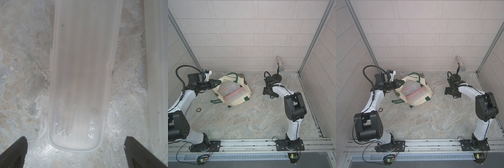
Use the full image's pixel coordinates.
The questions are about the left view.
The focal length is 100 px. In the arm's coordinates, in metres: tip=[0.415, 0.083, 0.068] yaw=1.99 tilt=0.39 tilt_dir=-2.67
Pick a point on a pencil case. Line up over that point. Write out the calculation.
Pencil case: at (81, 68)
Where the gripper would land: (77, 116)
Error right in the picture ≈ 0.005 m
Error up in the picture ≈ 0.065 m
Picture right, in the arm's axes = (cos(yaw), sin(yaw)) = (cos(1.99), sin(1.99)) = (-0.407, 0.913)
Picture up, in the arm's axes = (-sin(yaw), cos(yaw)) = (-0.913, -0.407)
Move = error right × picture right + error up × picture up = 0.005 × (-0.407, 0.913) + 0.065 × (-0.913, -0.407) = (-0.061, -0.022) m
Goal = tip + move = (0.415, 0.083) + (-0.061, -0.022) = (0.354, 0.061) m
Distance to move = √((-0.061)² + (-0.022)²) = 0.065 m
Lined up before moving (within 0.02 m)? 0.065 ≥ 0.02, so no
